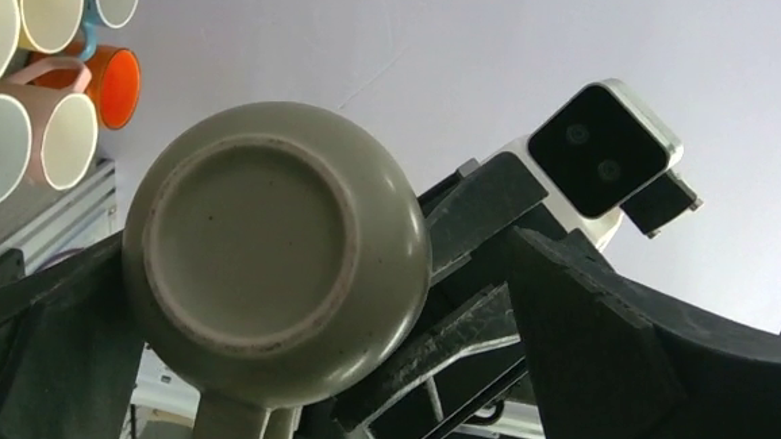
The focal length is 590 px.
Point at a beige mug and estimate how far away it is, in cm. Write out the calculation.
Pixel: (61, 108)
Edge pixels: (35, 63), (80, 180)
Apparent size = sqrt((80 - 35)^2 + (180 - 63)^2) = 125 px
Actual size: about 11.1 cm
Distance from the camera = focal length * actual size / apparent size = 590 * 11.1 / 125 = 52.4 cm
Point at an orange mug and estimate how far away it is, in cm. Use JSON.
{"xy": [116, 77], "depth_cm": 60.5}
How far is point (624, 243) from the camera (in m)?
0.751
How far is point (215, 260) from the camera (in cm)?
10.2
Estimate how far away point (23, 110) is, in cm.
43.0
